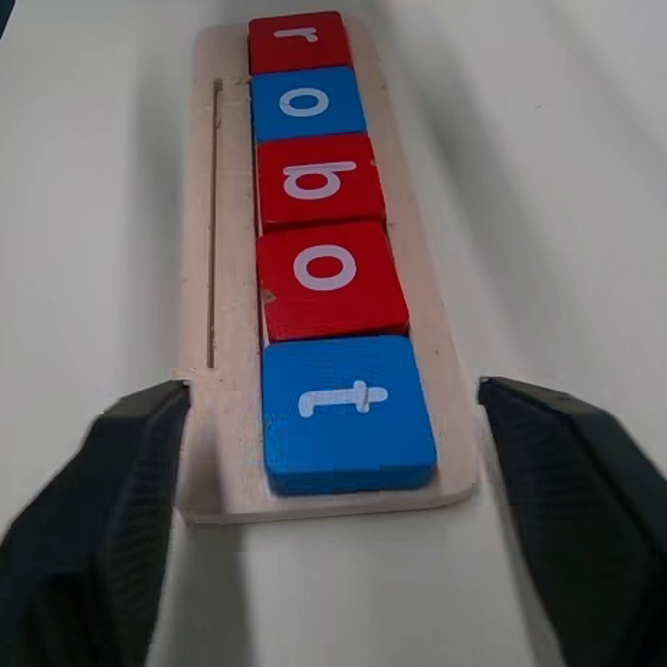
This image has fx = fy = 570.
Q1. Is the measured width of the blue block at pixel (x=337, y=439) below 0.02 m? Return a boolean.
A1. false

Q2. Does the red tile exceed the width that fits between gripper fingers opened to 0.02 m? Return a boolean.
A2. true

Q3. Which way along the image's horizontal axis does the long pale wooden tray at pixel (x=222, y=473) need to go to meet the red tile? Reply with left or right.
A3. right

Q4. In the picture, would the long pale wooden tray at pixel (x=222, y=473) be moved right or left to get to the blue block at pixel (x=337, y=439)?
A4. right

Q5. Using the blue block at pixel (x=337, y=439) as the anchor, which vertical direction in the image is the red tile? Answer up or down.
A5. up

